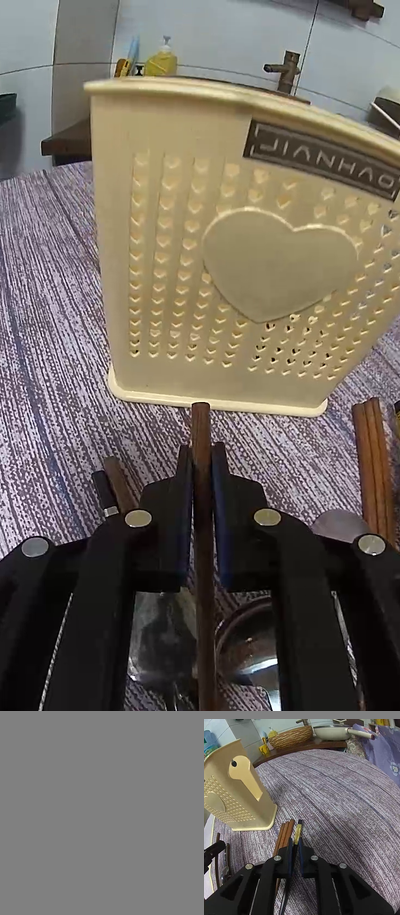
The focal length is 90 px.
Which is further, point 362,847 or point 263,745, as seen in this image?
point 263,745

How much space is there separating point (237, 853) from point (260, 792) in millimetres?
132

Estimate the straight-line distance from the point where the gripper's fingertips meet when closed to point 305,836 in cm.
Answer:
1.7

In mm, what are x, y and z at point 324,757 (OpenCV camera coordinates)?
(89, -221, 289)

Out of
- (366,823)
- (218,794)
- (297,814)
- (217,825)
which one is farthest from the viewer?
(217,825)

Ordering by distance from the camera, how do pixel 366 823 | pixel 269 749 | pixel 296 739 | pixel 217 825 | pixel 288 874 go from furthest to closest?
pixel 269 749 → pixel 296 739 → pixel 217 825 → pixel 366 823 → pixel 288 874

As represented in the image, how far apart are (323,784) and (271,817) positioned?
129mm

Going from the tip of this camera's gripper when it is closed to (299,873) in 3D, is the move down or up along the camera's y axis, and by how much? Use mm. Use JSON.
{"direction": "down", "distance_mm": 39}

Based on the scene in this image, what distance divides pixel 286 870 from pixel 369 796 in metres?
0.19

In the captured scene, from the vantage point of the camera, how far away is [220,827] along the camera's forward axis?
217 millimetres

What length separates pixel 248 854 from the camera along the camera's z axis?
139 mm

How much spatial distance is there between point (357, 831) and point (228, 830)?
292 millimetres

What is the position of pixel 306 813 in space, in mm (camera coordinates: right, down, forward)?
(8, -5, 160)

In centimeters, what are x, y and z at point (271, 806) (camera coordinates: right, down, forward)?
(-5.8, -2.0, 16.9)

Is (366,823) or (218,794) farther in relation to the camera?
(366,823)

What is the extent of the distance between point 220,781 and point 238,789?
27 mm

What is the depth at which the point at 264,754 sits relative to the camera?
2.289 feet

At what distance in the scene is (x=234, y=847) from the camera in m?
0.16

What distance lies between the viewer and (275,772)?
0.30 metres

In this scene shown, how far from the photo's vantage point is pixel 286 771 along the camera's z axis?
0.932ft

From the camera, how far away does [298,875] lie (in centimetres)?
10.6

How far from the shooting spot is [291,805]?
0.18 metres

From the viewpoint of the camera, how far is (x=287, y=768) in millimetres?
296

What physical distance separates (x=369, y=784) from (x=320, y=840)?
0.17 meters

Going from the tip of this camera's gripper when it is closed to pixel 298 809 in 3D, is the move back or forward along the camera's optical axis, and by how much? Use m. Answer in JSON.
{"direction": "forward", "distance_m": 0.044}

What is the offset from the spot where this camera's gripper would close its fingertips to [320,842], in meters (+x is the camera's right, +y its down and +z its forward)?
(0.035, 0.001, -0.003)

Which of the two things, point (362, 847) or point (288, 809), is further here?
point (288, 809)
